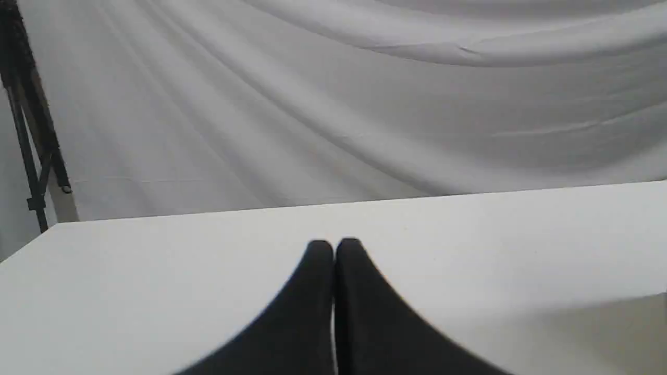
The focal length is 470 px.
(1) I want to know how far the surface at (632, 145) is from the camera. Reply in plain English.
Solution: The z-distance from the camera to the surface at (632, 145) is 1178 millimetres.
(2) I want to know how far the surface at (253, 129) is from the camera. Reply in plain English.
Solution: The z-distance from the camera to the surface at (253, 129) is 1213 millimetres.
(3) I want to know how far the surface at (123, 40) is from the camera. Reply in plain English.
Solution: The z-distance from the camera to the surface at (123, 40) is 1138 millimetres.
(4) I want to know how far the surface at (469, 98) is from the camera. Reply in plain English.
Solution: The z-distance from the camera to the surface at (469, 98) is 1126 millimetres.
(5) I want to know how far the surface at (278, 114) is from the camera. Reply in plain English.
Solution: The z-distance from the camera to the surface at (278, 114) is 1205 millimetres.
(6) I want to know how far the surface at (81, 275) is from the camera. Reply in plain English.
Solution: The z-distance from the camera to the surface at (81, 275) is 597 millimetres.
